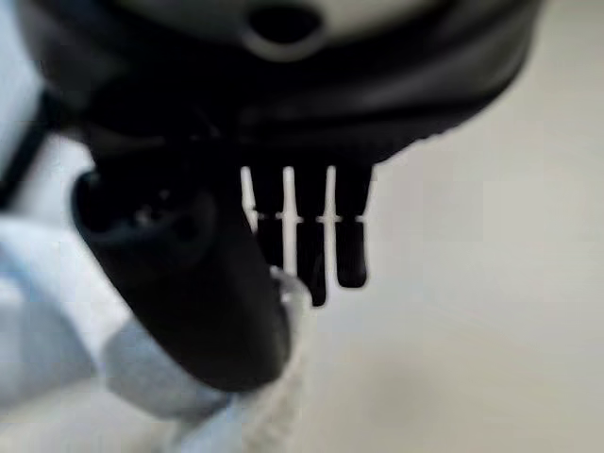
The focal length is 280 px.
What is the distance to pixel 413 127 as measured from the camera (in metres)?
0.061

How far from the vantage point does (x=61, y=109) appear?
52 mm

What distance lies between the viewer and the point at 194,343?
0.073 metres

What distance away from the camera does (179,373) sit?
97 mm

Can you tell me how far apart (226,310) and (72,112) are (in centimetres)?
4.9

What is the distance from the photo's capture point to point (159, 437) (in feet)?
0.725

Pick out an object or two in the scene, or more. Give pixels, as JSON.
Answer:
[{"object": "cloth", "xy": [57, 359]}]

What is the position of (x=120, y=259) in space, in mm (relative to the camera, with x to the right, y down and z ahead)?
(-35, 4, 56)

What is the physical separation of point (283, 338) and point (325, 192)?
0.190 feet

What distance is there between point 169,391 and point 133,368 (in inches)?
0.58

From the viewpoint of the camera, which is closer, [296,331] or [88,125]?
[88,125]

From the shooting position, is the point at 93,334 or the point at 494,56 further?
the point at 93,334

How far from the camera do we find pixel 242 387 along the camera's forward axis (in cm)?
8.6

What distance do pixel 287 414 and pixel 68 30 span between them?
0.364 feet

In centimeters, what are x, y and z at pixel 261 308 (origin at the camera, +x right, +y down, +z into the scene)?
(-1.0, 1.9, 7.4)

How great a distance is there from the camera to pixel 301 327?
9.4cm

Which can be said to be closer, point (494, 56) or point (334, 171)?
point (494, 56)

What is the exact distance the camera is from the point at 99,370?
0.098 metres
